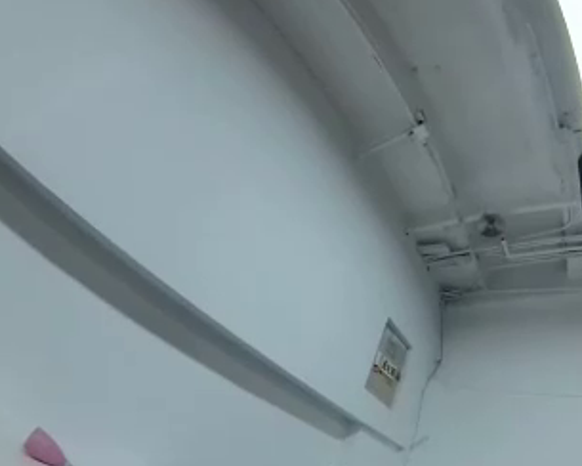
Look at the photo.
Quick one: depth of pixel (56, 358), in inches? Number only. 31.9
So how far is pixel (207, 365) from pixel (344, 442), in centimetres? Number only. 114.8
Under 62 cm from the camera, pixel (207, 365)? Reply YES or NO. NO.
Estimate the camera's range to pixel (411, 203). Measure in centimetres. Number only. 225.5
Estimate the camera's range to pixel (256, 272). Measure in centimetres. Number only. 127.3
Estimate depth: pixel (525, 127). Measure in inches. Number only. 63.8
